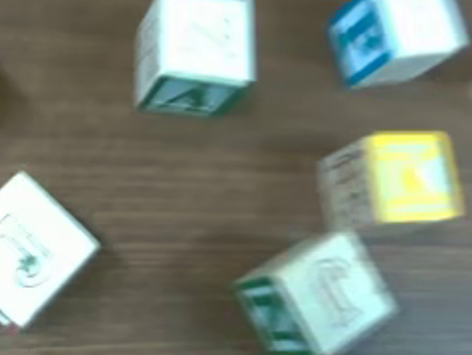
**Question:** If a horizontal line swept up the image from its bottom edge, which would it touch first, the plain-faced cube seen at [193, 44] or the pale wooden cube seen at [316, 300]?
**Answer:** The pale wooden cube

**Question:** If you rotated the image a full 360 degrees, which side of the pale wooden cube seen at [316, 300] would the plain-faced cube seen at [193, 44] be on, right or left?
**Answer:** Left

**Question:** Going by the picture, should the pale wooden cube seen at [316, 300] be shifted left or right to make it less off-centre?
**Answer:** Left

